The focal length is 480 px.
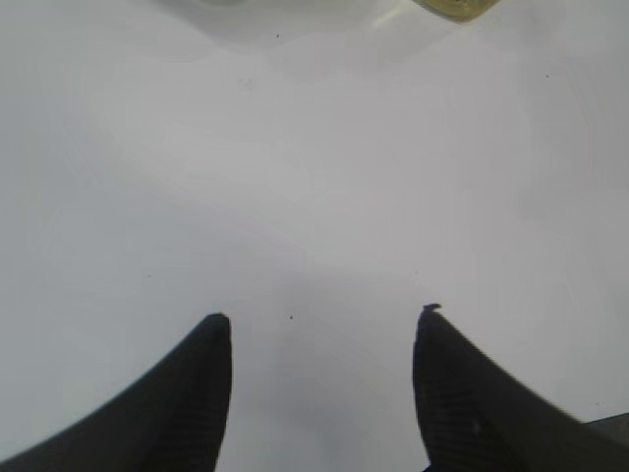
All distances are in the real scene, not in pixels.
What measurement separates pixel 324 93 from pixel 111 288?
0.574ft

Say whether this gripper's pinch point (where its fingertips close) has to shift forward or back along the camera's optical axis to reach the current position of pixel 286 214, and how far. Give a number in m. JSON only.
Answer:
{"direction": "forward", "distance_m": 0.182}

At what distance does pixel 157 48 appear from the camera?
0.288 m

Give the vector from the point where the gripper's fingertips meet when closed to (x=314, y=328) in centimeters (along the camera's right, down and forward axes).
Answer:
(-0.3, 3.7, 18.6)

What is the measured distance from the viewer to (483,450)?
7.8 cm

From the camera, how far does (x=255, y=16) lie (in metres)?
0.296

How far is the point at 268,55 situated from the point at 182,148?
0.078m

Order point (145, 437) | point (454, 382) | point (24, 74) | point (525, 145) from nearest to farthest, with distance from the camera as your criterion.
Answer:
point (145, 437), point (454, 382), point (24, 74), point (525, 145)

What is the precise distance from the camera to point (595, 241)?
334 millimetres

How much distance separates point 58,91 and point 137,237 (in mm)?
94

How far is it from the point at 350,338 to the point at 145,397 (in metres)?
0.240

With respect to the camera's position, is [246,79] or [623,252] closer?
[246,79]

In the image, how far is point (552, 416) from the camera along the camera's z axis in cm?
7.6

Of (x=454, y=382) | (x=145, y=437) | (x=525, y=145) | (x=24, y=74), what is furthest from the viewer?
(x=525, y=145)

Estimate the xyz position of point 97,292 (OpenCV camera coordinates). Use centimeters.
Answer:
(-12.8, 4.3, 28.7)

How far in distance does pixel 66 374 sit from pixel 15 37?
0.195m

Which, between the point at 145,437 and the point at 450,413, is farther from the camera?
the point at 450,413

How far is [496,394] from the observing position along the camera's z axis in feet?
0.269

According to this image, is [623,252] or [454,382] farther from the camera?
[623,252]

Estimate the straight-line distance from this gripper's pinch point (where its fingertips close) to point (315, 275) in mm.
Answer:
186

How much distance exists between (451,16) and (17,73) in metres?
0.263

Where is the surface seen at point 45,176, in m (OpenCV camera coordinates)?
(-0.155, -0.025, 0.281)

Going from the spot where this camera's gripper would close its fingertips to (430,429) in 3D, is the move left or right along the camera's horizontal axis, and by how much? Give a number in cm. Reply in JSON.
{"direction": "right", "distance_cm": 2.3}

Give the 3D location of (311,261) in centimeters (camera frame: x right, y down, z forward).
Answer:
(-0.2, 2.6, 30.5)

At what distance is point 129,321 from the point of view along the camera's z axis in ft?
0.953

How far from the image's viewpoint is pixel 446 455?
97 mm

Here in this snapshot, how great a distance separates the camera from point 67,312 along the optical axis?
0.285 meters
